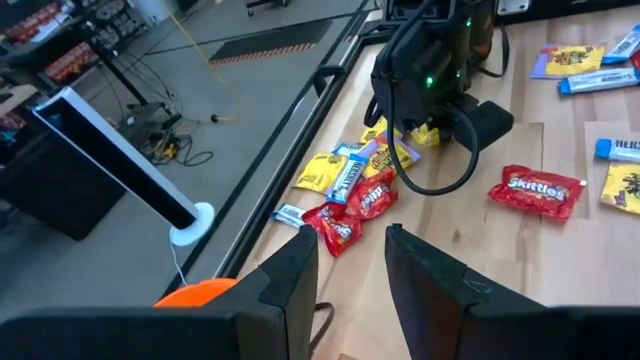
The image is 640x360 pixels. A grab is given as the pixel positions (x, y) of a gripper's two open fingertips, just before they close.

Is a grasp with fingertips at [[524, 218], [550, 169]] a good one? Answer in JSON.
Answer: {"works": true}

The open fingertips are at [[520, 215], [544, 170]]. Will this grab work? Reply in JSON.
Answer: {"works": true}

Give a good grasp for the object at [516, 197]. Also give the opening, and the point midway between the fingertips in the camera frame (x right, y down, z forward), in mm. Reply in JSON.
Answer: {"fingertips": [[520, 219], [545, 167]], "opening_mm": 83, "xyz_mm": [248, 11, 379]}

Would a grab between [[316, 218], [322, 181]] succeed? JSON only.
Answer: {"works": false, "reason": "finger_hits_object"}

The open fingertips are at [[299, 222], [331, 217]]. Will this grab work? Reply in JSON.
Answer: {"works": false, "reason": "finger_hits_object"}

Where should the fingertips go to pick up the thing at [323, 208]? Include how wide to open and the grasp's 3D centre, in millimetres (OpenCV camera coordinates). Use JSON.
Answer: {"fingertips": [[317, 249], [325, 199]], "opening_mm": 82, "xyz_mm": [-2, 55, 448]}

